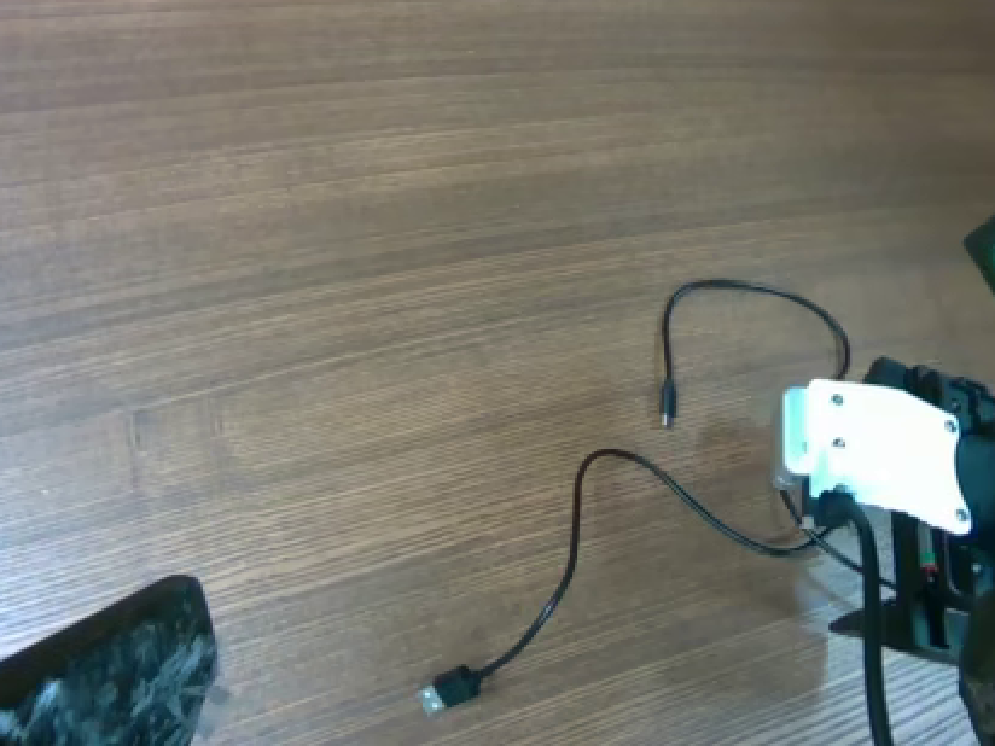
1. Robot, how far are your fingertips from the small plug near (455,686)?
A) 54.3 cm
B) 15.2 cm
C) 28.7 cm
C
